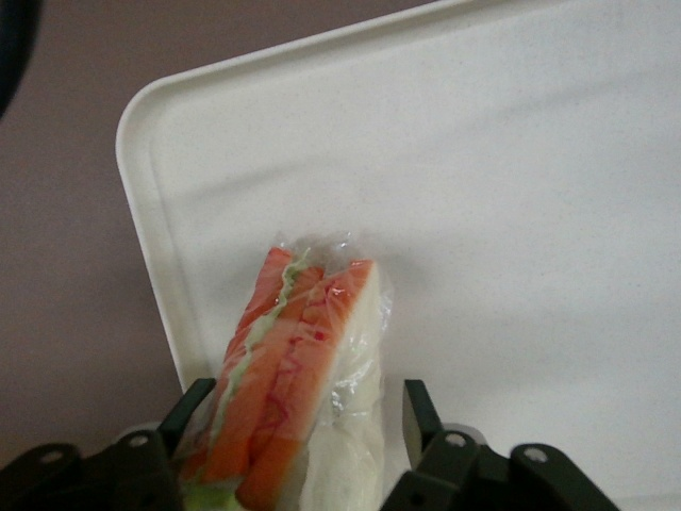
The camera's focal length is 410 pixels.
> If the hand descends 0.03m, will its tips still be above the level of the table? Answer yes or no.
yes
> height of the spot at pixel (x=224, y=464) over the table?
Measured up from the table, the spot at pixel (x=224, y=464) is at 0.10m.
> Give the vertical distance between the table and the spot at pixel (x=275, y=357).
Measured up from the table, the spot at pixel (x=275, y=357) is at 0.07m.
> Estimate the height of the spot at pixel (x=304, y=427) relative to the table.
The spot at pixel (x=304, y=427) is 0.09m above the table.
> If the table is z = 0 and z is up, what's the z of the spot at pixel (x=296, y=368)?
The spot at pixel (x=296, y=368) is 0.07m above the table.
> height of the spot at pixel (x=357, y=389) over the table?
Relative to the table, the height of the spot at pixel (x=357, y=389) is 0.05m.
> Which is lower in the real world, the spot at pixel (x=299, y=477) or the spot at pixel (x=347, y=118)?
The one that's lower is the spot at pixel (x=347, y=118).
